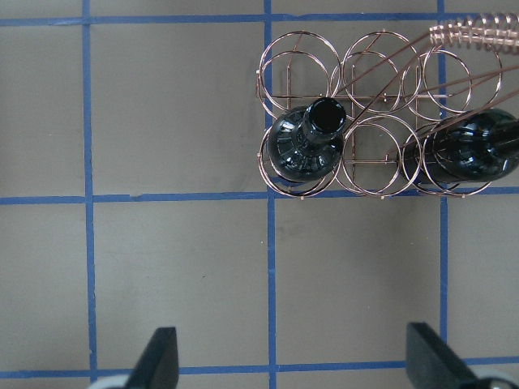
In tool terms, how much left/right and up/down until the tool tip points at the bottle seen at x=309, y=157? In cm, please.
3.0 centimetres to the right, then 7.5 centimetres up

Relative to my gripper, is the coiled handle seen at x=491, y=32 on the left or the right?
right

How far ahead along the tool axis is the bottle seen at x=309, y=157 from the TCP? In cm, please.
18.1 centimetres

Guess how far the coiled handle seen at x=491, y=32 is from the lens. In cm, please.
18.7 centimetres

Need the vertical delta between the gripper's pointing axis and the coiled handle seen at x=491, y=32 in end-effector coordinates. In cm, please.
13.8 centimetres up

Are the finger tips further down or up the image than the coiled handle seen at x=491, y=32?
down

